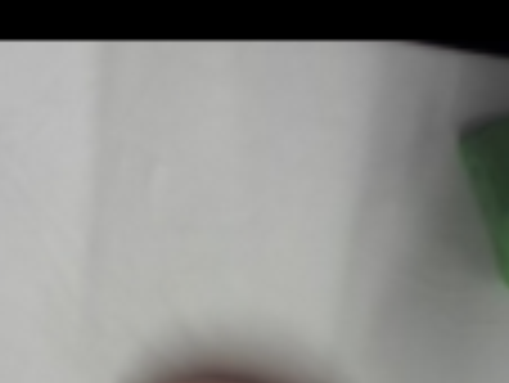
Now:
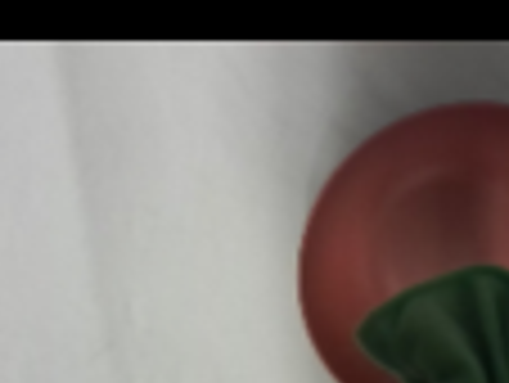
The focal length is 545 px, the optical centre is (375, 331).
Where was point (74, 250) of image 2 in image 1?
out of view
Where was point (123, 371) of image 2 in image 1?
out of view
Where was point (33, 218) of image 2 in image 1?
out of view
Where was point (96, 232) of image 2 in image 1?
out of view
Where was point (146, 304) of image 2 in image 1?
out of view
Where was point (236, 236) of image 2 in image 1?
out of view
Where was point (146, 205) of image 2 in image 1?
out of view
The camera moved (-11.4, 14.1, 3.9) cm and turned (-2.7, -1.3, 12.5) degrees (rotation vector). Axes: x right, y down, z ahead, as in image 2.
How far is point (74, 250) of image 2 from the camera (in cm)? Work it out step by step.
Match in image 1: out of view, so can't triangulate
Depth ≈ 34.0 cm
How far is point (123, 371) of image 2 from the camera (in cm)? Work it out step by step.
Match in image 1: out of view, so can't triangulate
Depth ≈ 36.3 cm
